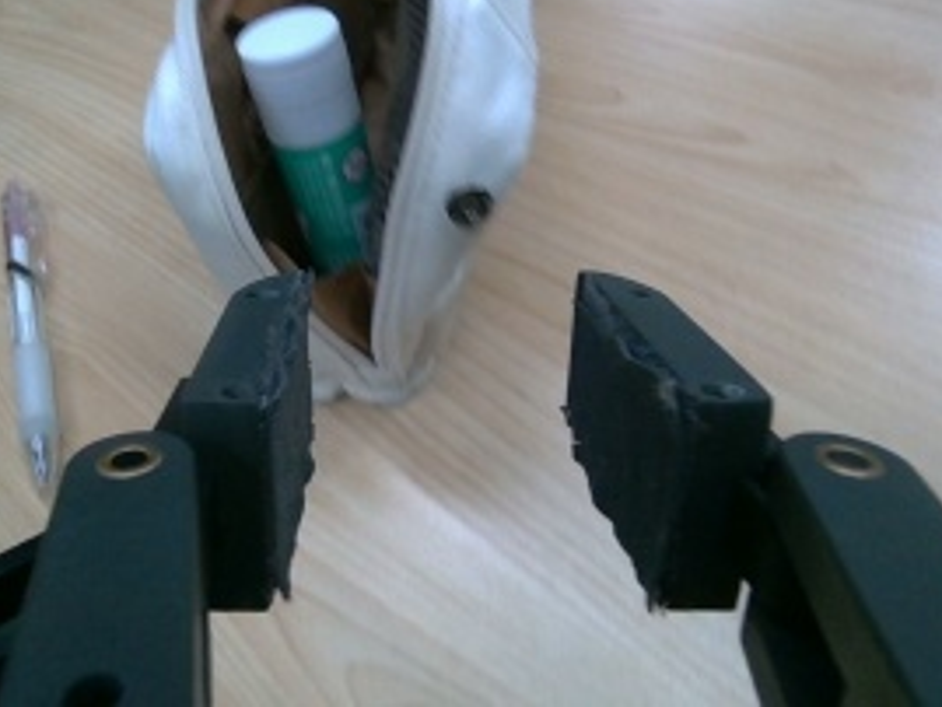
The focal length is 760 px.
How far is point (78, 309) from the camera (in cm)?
27.1
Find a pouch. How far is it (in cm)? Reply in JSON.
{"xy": [435, 85], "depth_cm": 15.8}
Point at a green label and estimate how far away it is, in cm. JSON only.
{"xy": [327, 173], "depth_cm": 19.2}
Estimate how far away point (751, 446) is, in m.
0.070
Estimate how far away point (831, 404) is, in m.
0.205
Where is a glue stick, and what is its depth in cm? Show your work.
Position in the image: (292, 43)
Endpoints: (275, 152), (361, 123)
Apparent size = √((361 − 275)² + (152 − 123)²) = 91 px
Real size ≈ 2.3 cm
Distance = focal length × real size / apparent size = 760 × 2.3 / 91 = 19.2 cm
